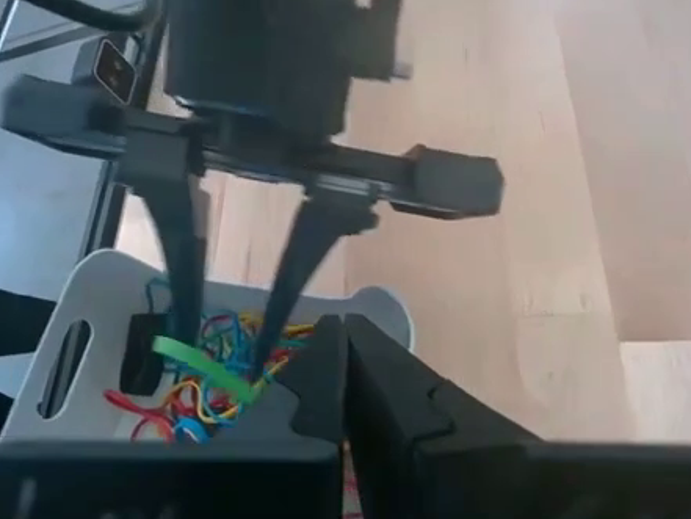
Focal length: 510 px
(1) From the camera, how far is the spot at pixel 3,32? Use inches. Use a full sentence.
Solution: The spot at pixel 3,32 sits 80.2in from the camera.
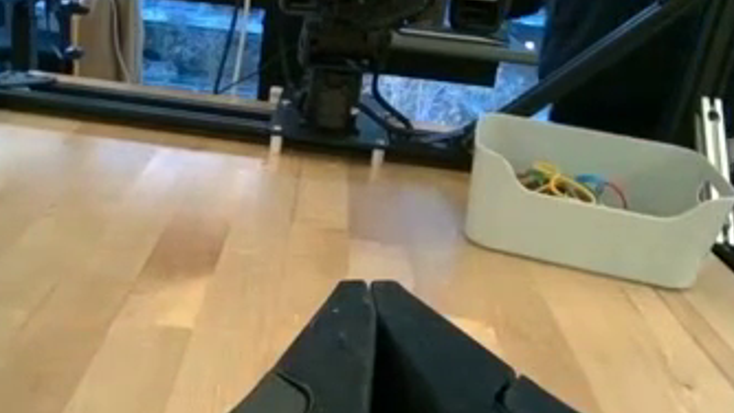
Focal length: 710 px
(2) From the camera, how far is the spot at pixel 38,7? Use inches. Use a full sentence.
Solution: The spot at pixel 38,7 sits 93.3in from the camera.
